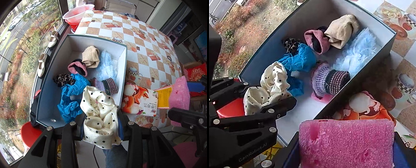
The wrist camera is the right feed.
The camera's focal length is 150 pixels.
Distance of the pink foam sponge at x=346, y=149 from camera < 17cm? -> yep
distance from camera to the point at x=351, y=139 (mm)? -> 93mm
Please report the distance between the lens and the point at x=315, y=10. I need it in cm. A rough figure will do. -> 34cm
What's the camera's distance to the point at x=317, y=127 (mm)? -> 101mm
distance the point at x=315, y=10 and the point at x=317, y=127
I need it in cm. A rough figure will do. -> 32cm
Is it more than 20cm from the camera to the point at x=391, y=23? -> yep
